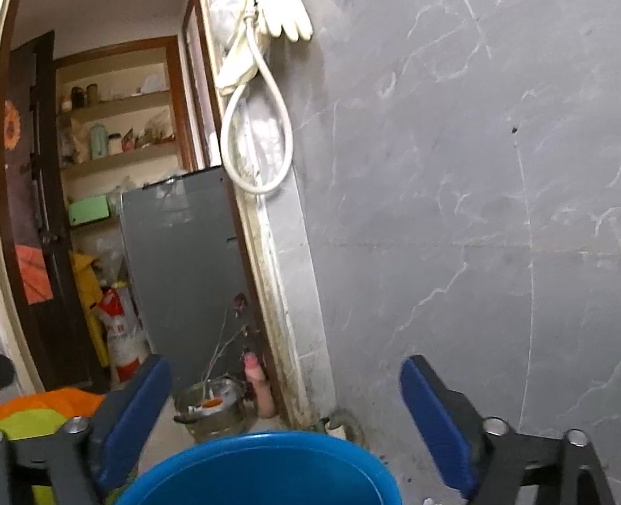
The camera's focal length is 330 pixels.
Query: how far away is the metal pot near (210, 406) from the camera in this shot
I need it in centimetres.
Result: It's roughly 91.0 cm from the lens.
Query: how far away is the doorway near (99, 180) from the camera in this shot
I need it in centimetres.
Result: It's roughly 170.2 cm from the lens.
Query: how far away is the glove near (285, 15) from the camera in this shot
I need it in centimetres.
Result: It's roughly 54.8 cm from the lens.
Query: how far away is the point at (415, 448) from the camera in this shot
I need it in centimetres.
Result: It's roughly 61.0 cm from the lens.
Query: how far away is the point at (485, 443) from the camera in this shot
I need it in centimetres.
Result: It's roughly 6.6 cm from the lens.
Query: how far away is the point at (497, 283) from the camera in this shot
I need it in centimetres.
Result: It's roughly 39.1 cm from the lens.
